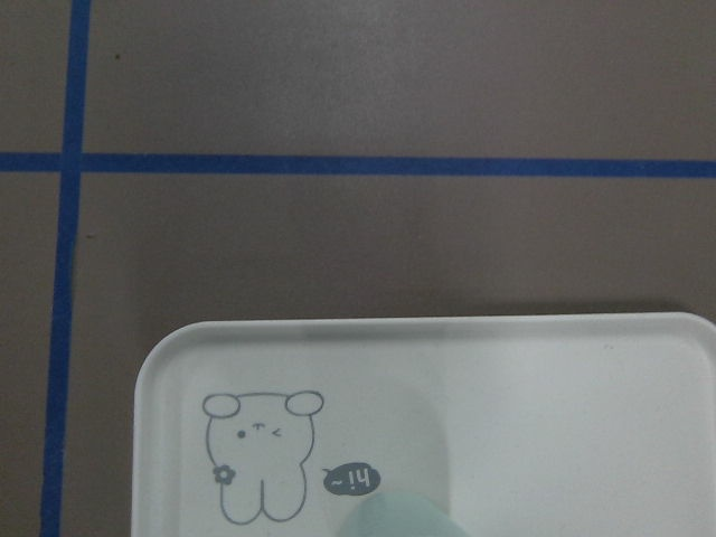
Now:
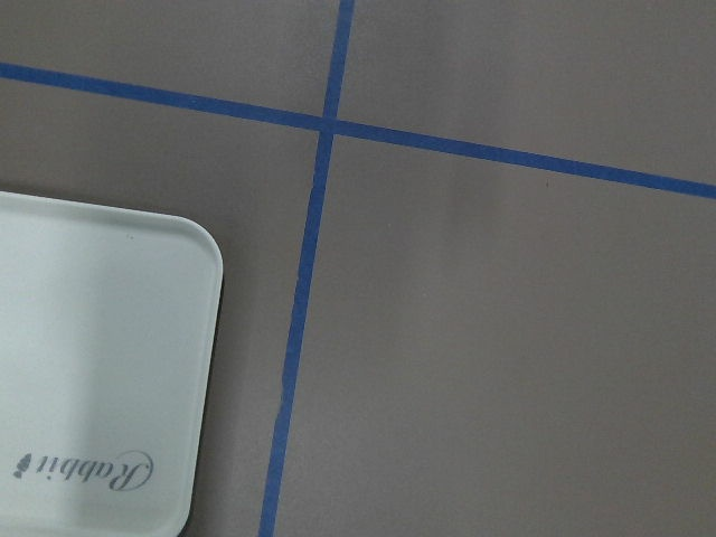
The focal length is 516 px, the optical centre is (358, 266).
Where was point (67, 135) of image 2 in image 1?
[511, 234]
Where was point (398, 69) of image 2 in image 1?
out of view
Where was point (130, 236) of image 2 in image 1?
[611, 345]
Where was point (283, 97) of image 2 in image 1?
out of view
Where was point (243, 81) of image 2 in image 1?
[692, 135]
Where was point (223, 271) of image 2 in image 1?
out of view
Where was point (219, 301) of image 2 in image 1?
out of view
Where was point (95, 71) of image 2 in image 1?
[527, 151]
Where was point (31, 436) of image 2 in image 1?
out of view
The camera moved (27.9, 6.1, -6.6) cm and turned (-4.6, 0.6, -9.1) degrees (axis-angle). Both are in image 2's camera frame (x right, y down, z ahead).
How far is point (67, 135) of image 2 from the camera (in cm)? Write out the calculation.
Same point in image 1: (511, 234)
Lens distortion: small
With the camera's turn undone = (511, 234) rotated by (4.6, -0.6, 9.1) degrees = (513, 217)
Parallax in x = 513 − 67 = 446 px
Pixels from centre = 513 − 358 = 155 px
Depth = (focal length × move right − pixels from centre × move ahead) / parallax = (516 × 27.9 − 155 × (-6.6)) / 446 = (14396.4 − (-1023)) / 446 = 15419.4 / 446 = 34.6 cm
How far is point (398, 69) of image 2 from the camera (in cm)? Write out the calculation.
Same point in image 1: out of view, so can't triangulate
Estimated depth ≈ 36.7 cm
